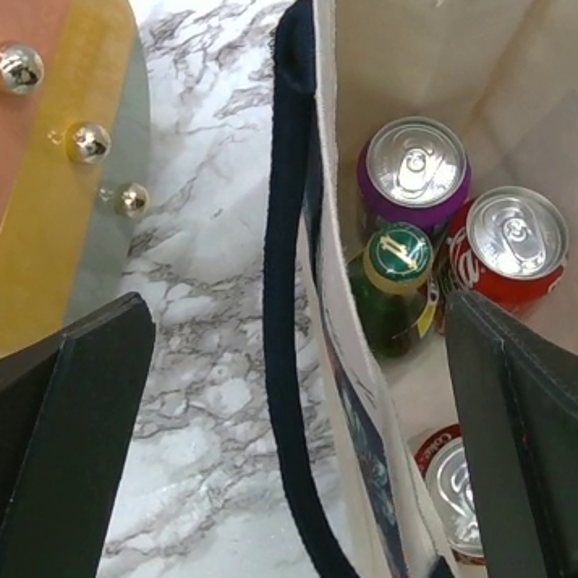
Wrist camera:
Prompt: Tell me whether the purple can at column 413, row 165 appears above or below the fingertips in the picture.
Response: In the picture, the purple can at column 413, row 165 is above the fingertips.

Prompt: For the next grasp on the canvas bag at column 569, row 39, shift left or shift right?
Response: For the canvas bag at column 569, row 39, it's right.

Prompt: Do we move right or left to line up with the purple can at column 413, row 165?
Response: I'm going with right.

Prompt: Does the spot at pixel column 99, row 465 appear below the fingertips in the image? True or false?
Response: True.

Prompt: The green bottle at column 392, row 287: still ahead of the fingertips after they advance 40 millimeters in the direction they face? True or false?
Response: true

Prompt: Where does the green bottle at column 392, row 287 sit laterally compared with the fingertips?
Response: That's 34 millimeters to the right.

